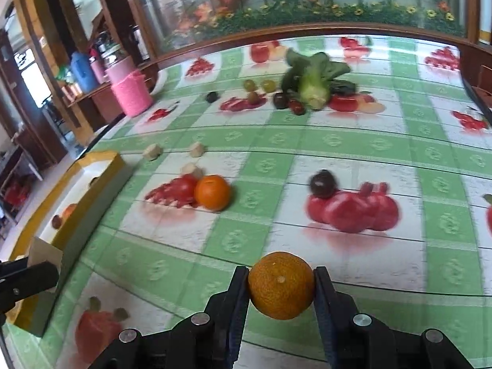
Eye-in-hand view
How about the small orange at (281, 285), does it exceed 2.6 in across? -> nope
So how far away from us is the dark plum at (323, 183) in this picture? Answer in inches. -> approx. 8.5 in
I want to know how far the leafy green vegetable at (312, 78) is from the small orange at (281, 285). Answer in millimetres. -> approx. 317 mm
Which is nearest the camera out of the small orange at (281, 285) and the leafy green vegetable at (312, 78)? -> the small orange
